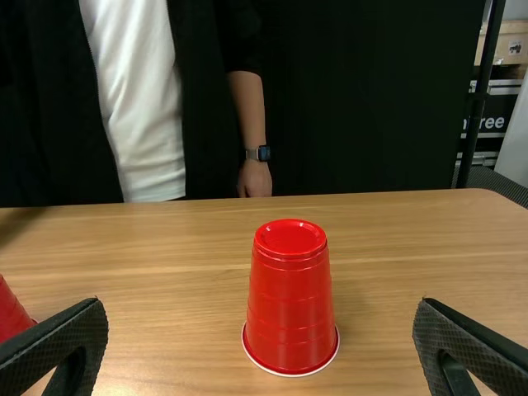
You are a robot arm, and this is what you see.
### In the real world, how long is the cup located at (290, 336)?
That's around 13.9 centimeters.

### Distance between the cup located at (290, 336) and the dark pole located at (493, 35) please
Roughly 112.6 centimeters in a straight line.

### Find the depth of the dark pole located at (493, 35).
It's 94.2 centimeters away.

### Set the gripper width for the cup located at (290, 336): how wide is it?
7.4 centimeters wide.

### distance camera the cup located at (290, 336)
Maybe 27.0 centimeters.

